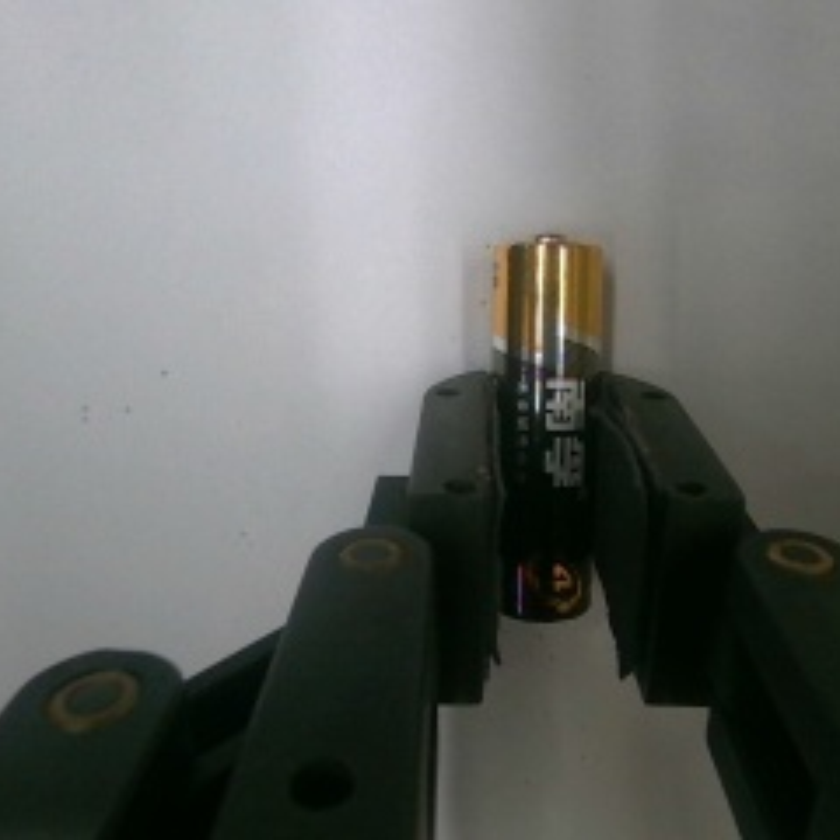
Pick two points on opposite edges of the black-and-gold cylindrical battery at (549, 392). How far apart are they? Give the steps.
Physical size ~ 4.4 cm
Opposite edges: (549, 236), (549, 617)
Apparent size = 617 - 236 = 381 px
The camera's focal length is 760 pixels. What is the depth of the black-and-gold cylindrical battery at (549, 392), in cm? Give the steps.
Distance = focal length * physical size / apparent size = 760 * 4.4 / 381 = 8.8 cm
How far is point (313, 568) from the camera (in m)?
0.068
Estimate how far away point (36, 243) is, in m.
0.106
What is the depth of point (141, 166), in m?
0.104
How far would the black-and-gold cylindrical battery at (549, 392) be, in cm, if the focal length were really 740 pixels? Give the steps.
Distance = focal length * physical size / apparent size = 740 * 4.4 / 381 = 8.5 cm
